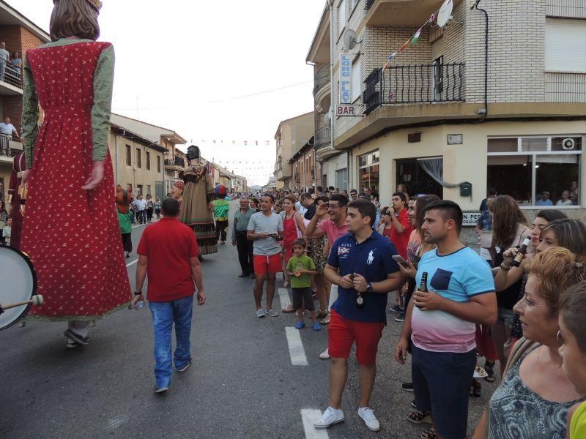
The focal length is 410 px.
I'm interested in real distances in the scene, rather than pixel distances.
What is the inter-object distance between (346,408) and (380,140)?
38.3ft

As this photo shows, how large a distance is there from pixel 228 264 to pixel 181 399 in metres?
6.62

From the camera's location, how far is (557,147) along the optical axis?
1149 cm

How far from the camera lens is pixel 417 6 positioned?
1194 cm

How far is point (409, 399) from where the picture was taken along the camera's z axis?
3439 mm

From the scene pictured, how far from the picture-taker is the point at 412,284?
394 centimetres

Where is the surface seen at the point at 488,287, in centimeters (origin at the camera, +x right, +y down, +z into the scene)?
(114, 40, 239)

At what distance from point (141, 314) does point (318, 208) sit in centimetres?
295

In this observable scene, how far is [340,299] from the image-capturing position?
10.4 feet

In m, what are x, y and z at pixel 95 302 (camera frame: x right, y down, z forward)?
(-1.81, 0.76, 3.75)

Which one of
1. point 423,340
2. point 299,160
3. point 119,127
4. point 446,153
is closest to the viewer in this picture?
point 423,340

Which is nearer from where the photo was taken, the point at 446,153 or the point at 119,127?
the point at 446,153

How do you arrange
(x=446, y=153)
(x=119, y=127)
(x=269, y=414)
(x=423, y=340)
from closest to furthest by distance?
(x=423, y=340) < (x=269, y=414) < (x=446, y=153) < (x=119, y=127)

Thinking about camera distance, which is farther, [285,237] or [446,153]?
[446,153]

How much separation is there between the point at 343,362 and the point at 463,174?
987 centimetres

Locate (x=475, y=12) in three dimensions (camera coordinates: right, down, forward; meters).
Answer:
(4.90, -5.57, 10.98)

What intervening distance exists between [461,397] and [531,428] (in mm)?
1133

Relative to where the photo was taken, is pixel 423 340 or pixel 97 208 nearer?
pixel 423 340

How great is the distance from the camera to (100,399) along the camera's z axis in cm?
334

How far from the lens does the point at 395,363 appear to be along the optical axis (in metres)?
4.21

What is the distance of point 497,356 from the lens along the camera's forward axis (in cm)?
371

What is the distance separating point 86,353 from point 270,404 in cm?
223

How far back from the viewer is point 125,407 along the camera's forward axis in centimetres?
322
